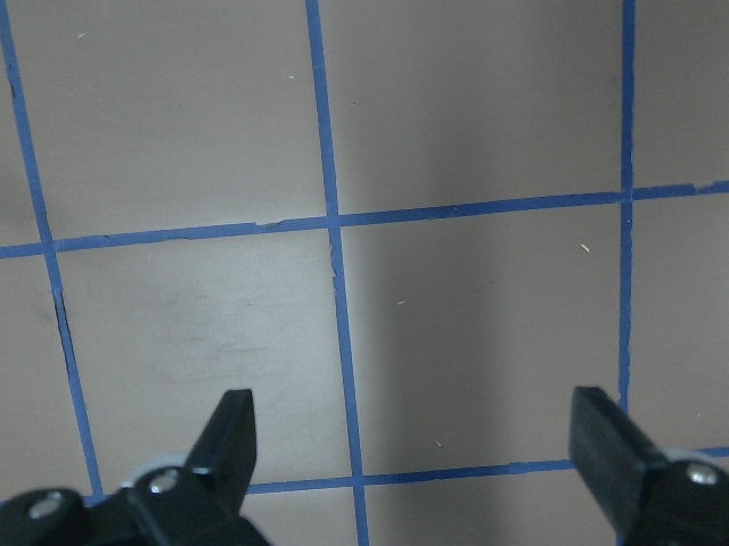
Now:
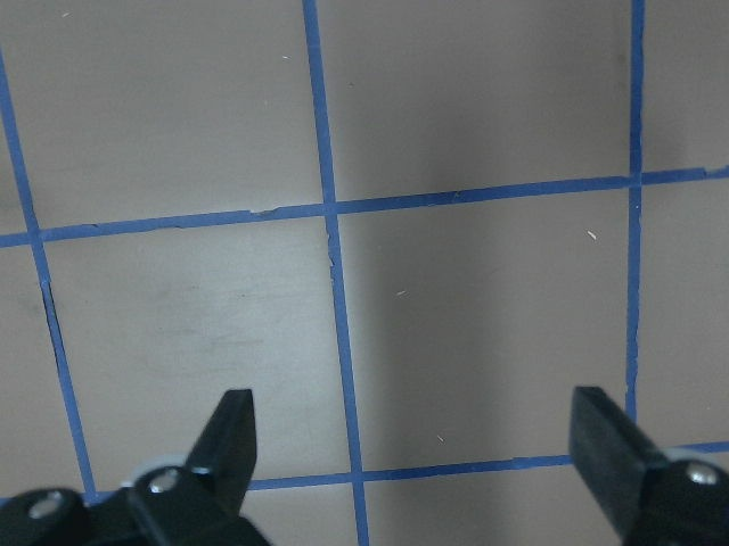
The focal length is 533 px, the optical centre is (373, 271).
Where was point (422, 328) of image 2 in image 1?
[421, 336]
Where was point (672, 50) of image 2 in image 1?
[662, 72]
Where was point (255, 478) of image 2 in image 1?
[258, 480]
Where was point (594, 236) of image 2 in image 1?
[587, 248]
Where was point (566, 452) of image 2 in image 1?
[565, 454]
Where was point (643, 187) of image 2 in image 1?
[634, 202]
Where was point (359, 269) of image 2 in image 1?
[361, 279]
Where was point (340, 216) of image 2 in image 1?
[342, 229]
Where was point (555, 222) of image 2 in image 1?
[550, 235]
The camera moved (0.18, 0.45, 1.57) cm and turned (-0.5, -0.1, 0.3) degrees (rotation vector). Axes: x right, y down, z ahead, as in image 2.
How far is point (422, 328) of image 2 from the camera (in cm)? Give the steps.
In image 1: (421, 336)
Lens distortion: small
Corrected for the turn = (421, 336) rotated by (0.5, 0.1, -0.3) degrees = (422, 331)
Parallax in y = 331 - 328 = 3 px, too small to triangulate
Depth ≈ 44.1 cm
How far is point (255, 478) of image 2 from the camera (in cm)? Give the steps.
In image 1: (258, 480)
Lens distortion: small
Corrected for the turn = (258, 480) rotated by (0.5, 0.1, -0.3) degrees = (260, 475)
Parallax in x = 260 - 255 = 5 px, too small to triangulate
Depth ≈ 47.0 cm
